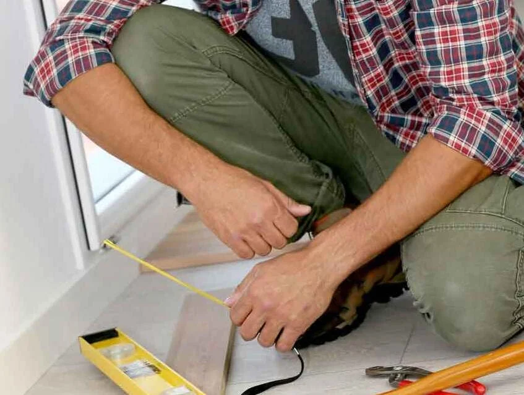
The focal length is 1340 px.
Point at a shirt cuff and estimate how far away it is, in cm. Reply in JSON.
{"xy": [62, 65], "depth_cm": 151.5}
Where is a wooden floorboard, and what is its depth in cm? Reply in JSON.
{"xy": [197, 246], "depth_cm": 211.6}
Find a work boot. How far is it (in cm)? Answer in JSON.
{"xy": [356, 292], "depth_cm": 162.6}
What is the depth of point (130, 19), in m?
1.57
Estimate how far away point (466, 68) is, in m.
1.43
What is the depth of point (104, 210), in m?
1.95
